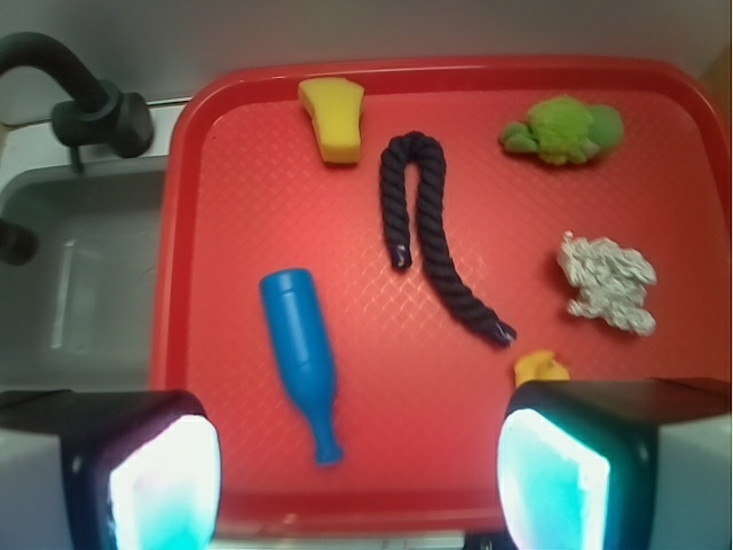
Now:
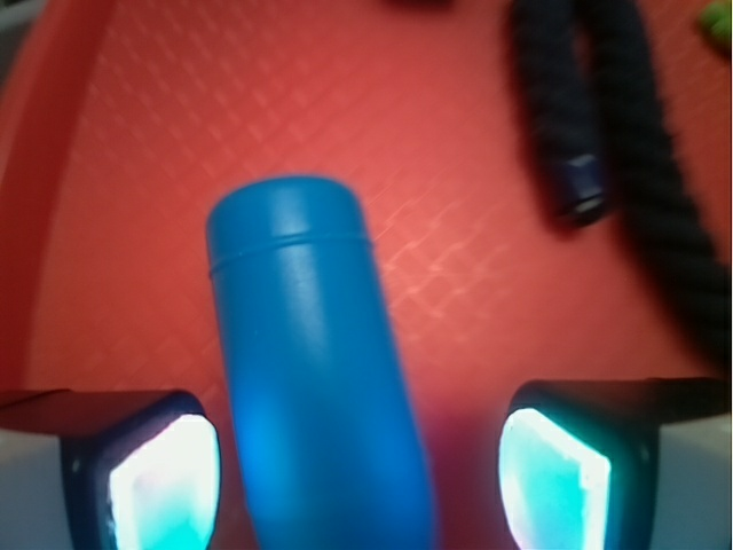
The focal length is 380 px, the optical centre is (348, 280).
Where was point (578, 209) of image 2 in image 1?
[398, 265]
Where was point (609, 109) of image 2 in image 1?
[417, 218]
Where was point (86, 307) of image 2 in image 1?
[210, 318]
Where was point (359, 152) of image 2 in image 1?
[313, 247]
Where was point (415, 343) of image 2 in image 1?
[337, 323]
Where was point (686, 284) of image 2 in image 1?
[445, 293]
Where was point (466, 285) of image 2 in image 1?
[357, 299]
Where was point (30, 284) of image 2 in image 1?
[186, 311]
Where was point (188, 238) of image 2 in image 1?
[247, 288]
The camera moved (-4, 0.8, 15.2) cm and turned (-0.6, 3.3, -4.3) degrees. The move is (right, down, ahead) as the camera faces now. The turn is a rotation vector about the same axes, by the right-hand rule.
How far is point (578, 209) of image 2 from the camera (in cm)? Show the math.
Match in image 1: (398, 265)
Lens distortion: too large to triangulate
Estimated depth ≈ 9.4 cm
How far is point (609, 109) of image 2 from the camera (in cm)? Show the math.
Match in image 1: (417, 218)
Lens distortion: too large to triangulate
Estimated depth ≈ 10.2 cm
